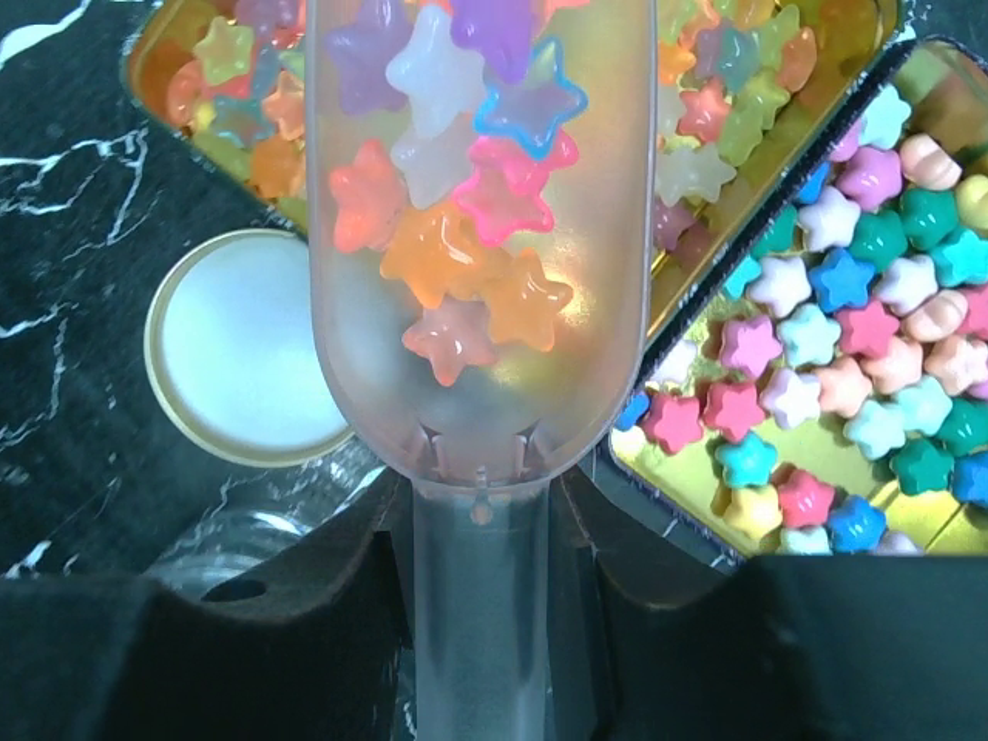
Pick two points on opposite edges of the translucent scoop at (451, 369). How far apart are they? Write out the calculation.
Physical size ≈ 5.3 cm
Edges: (324, 369), (635, 369)
Apparent size = 635 − 324 = 311 px
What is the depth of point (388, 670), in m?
0.091
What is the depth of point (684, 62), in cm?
23.3
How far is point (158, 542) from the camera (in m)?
0.258
